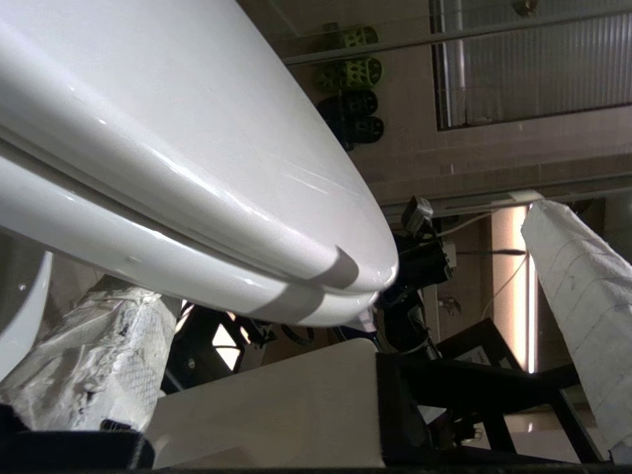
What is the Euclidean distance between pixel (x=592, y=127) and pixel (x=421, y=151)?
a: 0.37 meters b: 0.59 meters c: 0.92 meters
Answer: b
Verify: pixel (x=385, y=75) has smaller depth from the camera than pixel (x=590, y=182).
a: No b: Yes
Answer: a
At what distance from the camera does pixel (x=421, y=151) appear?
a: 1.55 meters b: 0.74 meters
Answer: a
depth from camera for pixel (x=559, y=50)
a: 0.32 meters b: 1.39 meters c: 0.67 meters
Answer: b
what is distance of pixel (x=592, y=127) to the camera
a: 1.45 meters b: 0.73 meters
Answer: a
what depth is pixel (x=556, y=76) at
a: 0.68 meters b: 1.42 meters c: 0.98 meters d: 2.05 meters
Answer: b
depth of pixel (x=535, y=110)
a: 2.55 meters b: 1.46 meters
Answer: b
